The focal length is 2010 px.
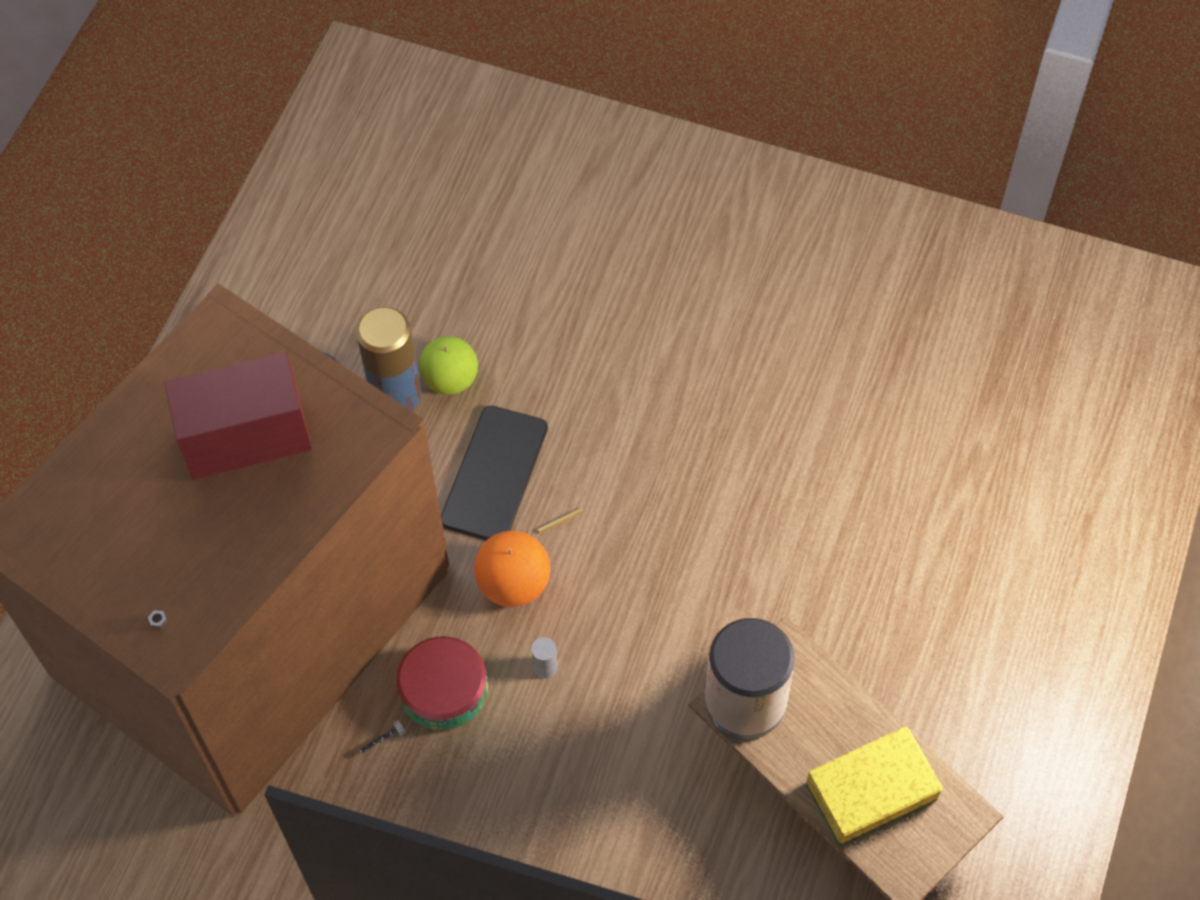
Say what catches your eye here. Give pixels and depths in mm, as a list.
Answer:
- can (442, 683): 1890 mm

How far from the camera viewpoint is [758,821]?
1.858 m

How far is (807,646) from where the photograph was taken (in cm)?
185.7

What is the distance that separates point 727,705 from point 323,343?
2.079ft

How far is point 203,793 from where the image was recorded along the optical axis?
1.873 meters

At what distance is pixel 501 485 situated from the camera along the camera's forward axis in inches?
79.53

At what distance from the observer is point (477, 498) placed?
201.3cm

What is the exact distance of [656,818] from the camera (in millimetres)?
1861

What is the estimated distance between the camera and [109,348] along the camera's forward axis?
3158mm

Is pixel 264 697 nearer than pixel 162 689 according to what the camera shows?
No

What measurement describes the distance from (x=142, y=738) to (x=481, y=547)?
36.3 cm

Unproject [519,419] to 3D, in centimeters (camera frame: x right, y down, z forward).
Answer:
(-8.2, -3.1, 205.6)

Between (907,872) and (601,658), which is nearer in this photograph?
(907,872)

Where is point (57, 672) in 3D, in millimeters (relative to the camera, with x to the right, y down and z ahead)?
(-508, 208, 1884)

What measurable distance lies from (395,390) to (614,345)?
0.797 feet

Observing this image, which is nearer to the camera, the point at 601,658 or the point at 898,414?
the point at 601,658

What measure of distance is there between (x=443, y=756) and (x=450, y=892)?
38.0 centimetres

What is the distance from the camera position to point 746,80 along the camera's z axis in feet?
11.157
